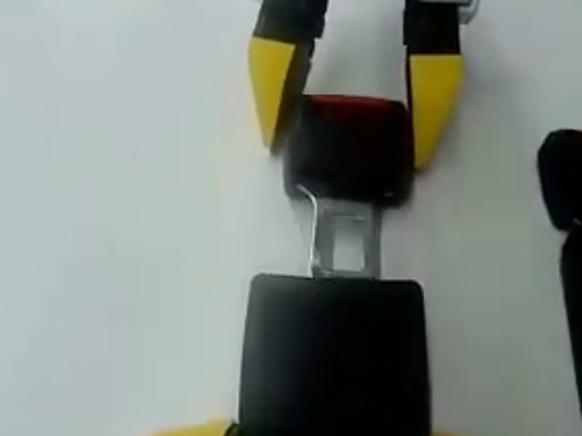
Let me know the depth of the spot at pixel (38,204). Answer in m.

0.183 m

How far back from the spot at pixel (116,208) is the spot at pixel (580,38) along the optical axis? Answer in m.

0.090 m

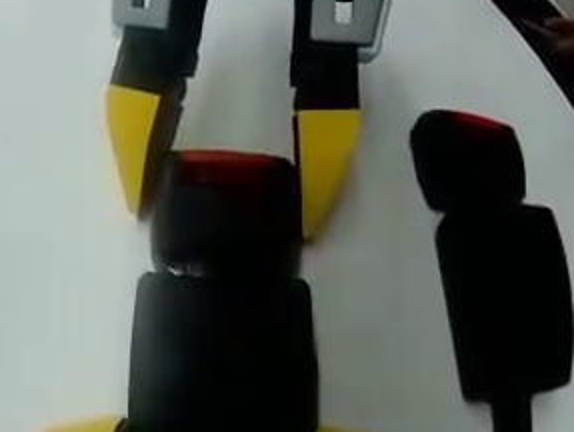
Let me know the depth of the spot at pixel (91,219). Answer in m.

0.153 m

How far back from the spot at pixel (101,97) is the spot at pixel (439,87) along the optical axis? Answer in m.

0.050 m

